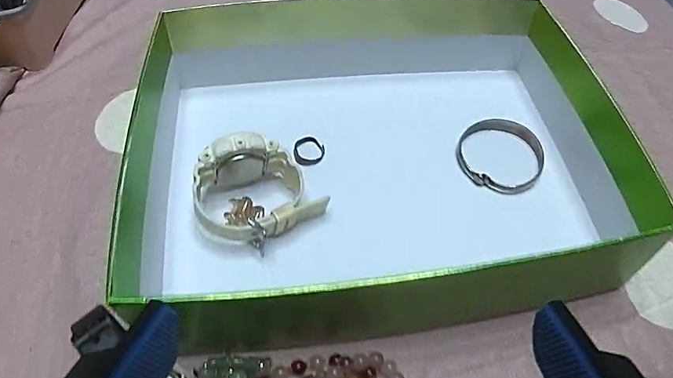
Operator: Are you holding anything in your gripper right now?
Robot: No, my gripper is open and not holding anything.
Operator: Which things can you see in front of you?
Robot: Box, watch, bangle, small dark ring, gold-coloured trinket, beads
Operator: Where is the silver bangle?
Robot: In the green box
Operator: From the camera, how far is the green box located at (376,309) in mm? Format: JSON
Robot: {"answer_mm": 205}
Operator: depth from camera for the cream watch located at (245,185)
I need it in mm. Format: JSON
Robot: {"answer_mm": 295}
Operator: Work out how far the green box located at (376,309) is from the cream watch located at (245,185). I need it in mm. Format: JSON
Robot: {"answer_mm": 129}
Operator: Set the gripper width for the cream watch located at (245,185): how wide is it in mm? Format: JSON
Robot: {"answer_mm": 65}
